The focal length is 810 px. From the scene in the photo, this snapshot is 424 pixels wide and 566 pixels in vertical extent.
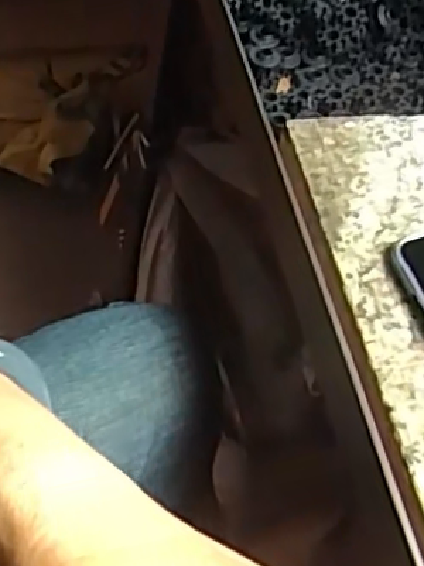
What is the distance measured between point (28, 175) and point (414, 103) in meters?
0.923

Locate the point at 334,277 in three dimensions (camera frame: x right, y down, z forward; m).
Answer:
(0.056, -0.004, 0.382)

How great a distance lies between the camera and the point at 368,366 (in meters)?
0.354

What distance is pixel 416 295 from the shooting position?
370mm

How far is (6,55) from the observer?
120.7 centimetres

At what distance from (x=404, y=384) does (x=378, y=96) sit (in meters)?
0.196

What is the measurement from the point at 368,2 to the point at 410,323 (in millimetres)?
226

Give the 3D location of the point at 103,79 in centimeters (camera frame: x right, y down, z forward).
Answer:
(-17.1, -32.4, 124.6)

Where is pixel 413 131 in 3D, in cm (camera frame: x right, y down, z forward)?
(10.7, -8.2, 43.8)

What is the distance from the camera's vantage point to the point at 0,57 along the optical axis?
120.3cm

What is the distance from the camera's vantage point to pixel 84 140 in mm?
1207

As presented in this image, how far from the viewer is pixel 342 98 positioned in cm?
46.6

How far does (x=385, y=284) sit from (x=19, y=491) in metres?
0.230

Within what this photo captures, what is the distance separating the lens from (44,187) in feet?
4.272

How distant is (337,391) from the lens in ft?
2.997

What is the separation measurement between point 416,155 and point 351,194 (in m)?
0.050

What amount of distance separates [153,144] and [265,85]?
0.986ft

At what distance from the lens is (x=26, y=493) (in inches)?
7.38
